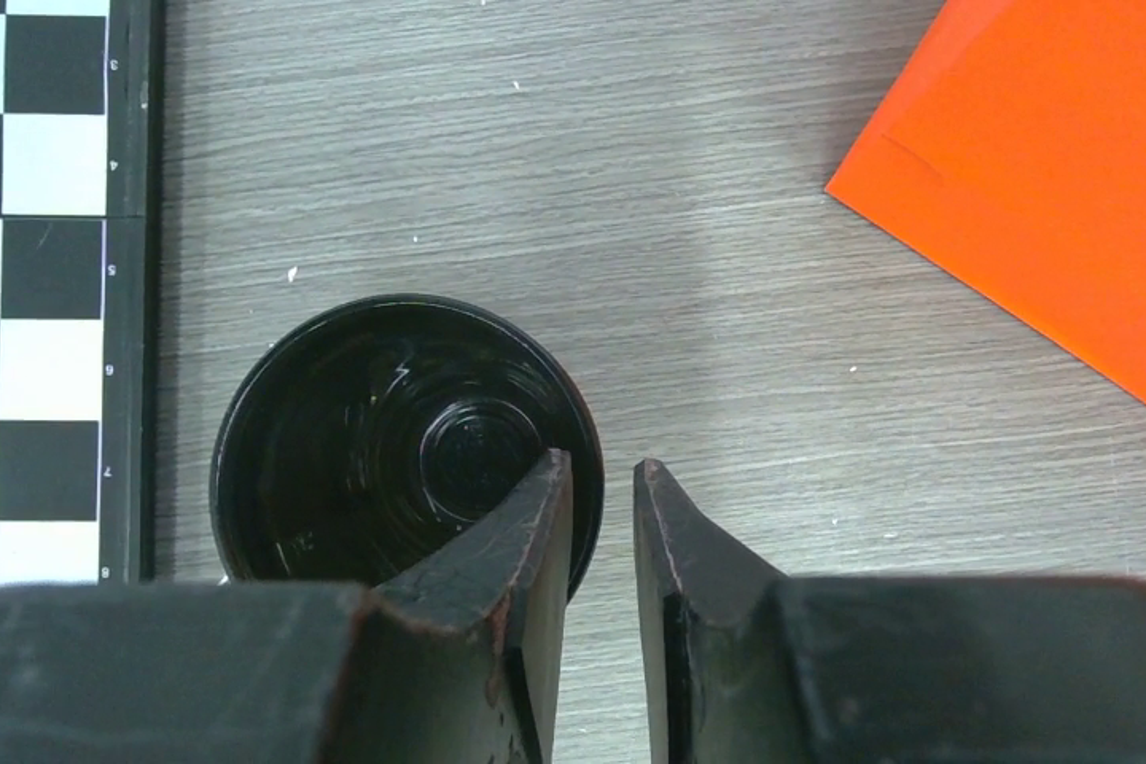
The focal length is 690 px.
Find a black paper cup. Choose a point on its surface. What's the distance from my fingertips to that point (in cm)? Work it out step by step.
Where the fingertips would meet: pixel (599, 474), depth ≈ 14.9 cm
Black paper cup: pixel (400, 409), depth ≈ 19.5 cm
Ahead = object depth − fingertip depth = 19.5 − 14.9 = 4.6 cm
Right of the fingertips ≈ -5.7 cm
Down from the fingertips ≈ -1.3 cm
Straight-line distance = √(ahead² + right² + down²) = √(4.6² + (-5.7)² + (-1.3)²) = 7.4 cm
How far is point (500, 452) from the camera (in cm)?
20.9
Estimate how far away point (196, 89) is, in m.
0.261
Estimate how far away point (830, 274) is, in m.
0.261
